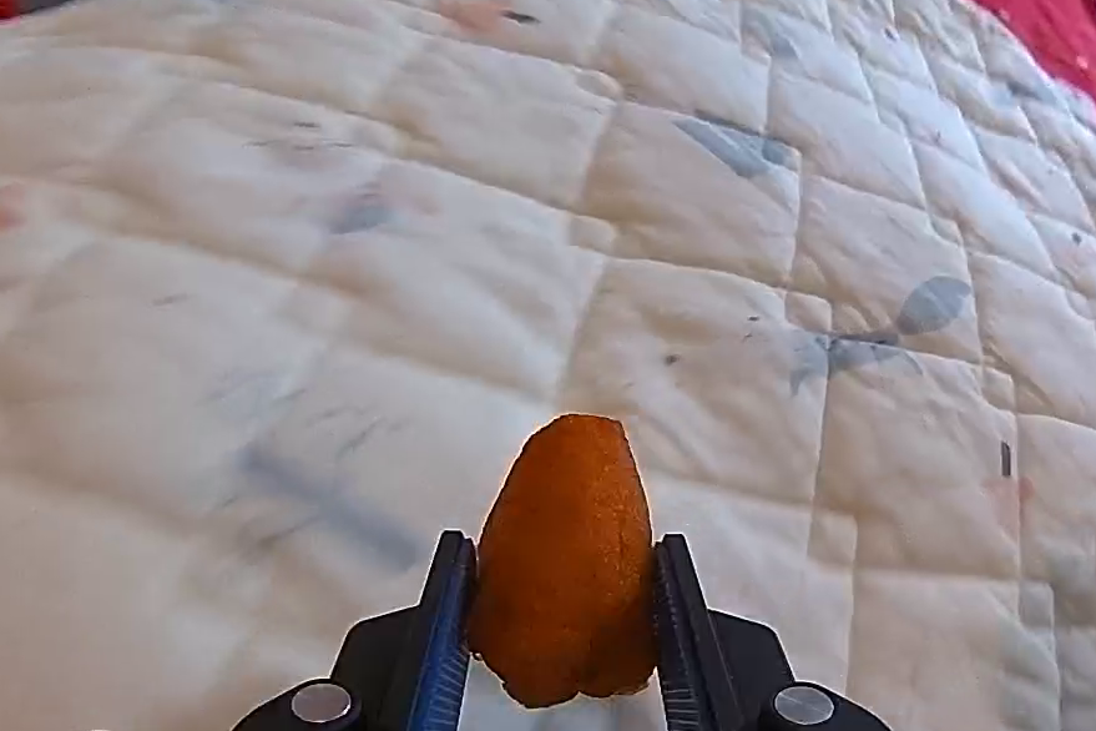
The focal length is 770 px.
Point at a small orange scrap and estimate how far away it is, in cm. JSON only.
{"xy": [561, 556], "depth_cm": 10.6}
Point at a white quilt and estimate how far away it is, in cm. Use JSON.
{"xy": [146, 319], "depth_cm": 17.2}
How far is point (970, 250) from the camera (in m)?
0.288
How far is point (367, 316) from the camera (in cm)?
19.7
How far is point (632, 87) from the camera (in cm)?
29.2
